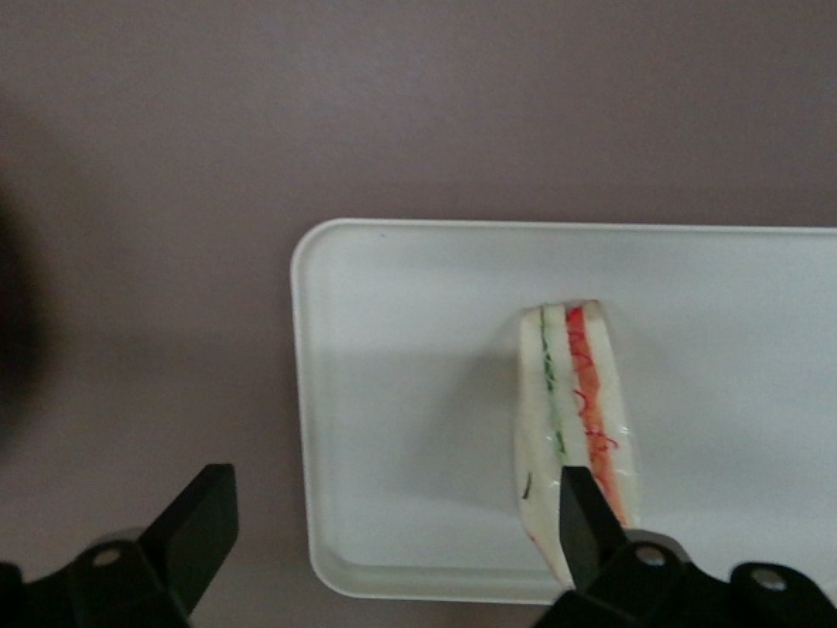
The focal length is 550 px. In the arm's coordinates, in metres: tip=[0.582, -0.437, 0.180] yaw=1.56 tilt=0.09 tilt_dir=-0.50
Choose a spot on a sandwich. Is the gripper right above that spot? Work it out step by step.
Sandwich: pixel (574, 423)
Going straight down, the gripper lands at: (433, 311)
Offset right in the picture ~ 0.076 m
Offset up in the picture ~ -0.043 m
Picture right, in the arm's axes = (cos(yaw), sin(yaw)) = (cos(1.56), sin(1.56)) = (0.011, 1.000)
Picture up, in the arm's axes = (-sin(yaw), cos(yaw)) = (-1.000, 0.011)
Move = offset right * picture right + offset up * picture up = 0.076 * (0.011, 1.000) + (-0.043) * (-1.000, 0.011) = (0.044, 0.076) m
New position = tip + move = (0.582, -0.437) + (0.044, 0.076) = (0.626, -0.361) m
Length of the move = sqrt(0.044**2 + 0.076**2) = 0.088 m
Lined up (within 0.02 m)? 0.088 >= 0.02, so no
